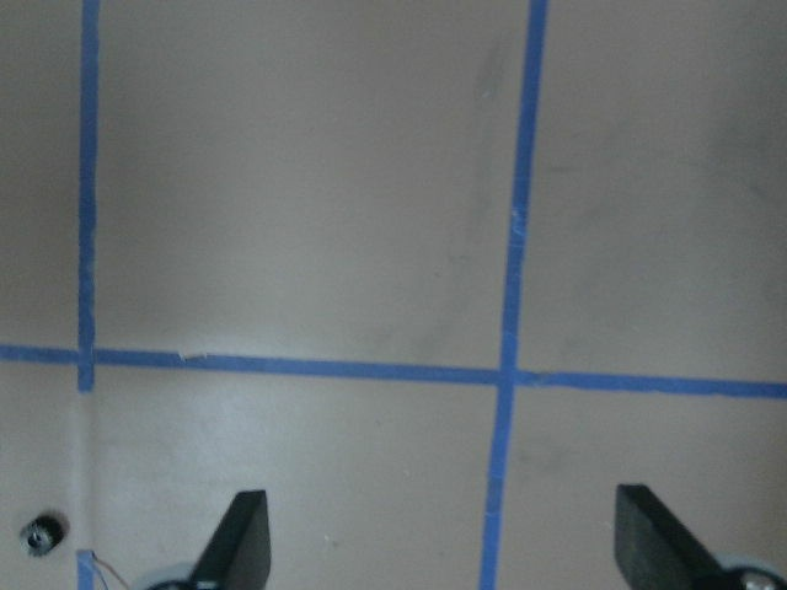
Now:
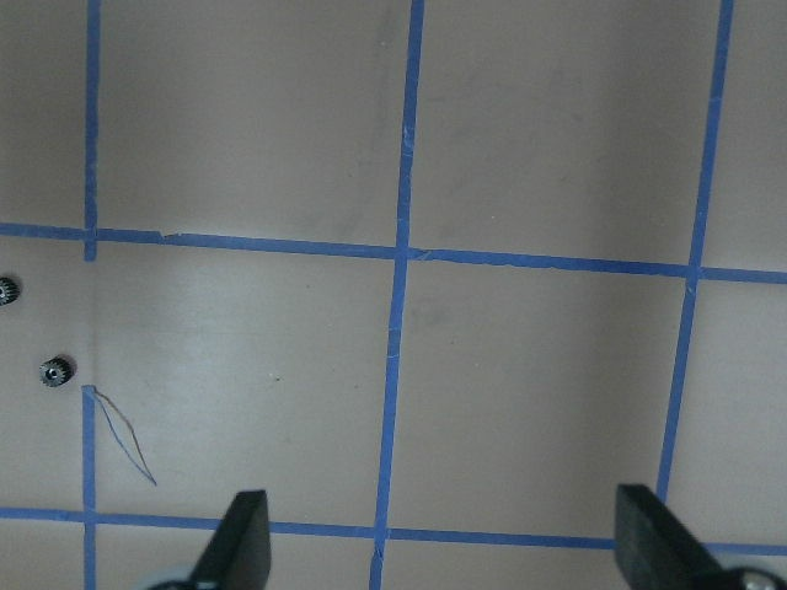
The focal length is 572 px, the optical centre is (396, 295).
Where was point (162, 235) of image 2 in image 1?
[182, 357]
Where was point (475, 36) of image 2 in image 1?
[613, 79]
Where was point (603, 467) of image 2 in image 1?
out of view
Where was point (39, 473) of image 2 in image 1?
out of view
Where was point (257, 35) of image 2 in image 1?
[309, 84]
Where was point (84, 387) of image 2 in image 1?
[79, 554]
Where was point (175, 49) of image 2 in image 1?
[196, 106]
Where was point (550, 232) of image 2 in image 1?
[714, 348]
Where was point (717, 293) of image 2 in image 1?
out of view
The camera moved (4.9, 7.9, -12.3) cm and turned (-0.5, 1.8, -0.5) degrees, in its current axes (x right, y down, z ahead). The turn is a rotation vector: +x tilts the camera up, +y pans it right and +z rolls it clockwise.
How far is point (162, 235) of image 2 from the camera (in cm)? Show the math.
Same point in image 1: (182, 357)
Lens distortion: small
Corrected for the turn = (182, 357) rotated by (0.5, -1.8, 0.5) degrees = (161, 351)
Parallax in y = 351 − 235 = 116 px
Pixels from centre = 351 − 295 = 56 px
Depth = (focal length × move down − pixels from centre × move ahead) ÷ parallax = (572 × 7.9 − 56 × (-12.3)) ÷ 116 = (4518.8 − (-688.8)) ÷ 116 = 5207.6 ÷ 116 = 44.9 cm
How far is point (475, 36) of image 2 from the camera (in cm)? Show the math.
Same point in image 1: (613, 79)
Lens distortion: small
Corrected for the turn = (613, 79) rotated by (0.5, -1.8, 0.5) degrees = (595, 78)
Parallax in x = 595 − 475 = 120 px
Pixels from centre = 595 − 396 = 199 px
Depth = (focal length × move right − pixels from centre × move ahead) ÷ parallax = (572 × 4.9 − 199 × (-12.3)) ÷ 120 = (2802.8 − (-2447.7)) ÷ 120 = 5250.5 ÷ 120 = 43.8 cm
